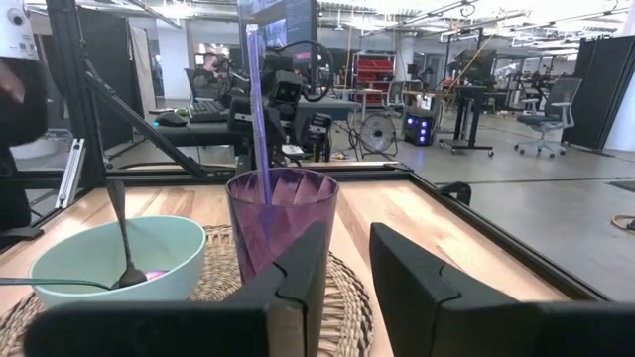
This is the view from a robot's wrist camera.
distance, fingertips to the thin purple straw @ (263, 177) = 16.3 cm
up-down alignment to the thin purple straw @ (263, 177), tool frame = down 3.3 cm
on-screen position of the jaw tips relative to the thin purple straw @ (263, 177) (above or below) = below
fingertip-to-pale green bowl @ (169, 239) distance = 33.6 cm
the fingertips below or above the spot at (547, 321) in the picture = above
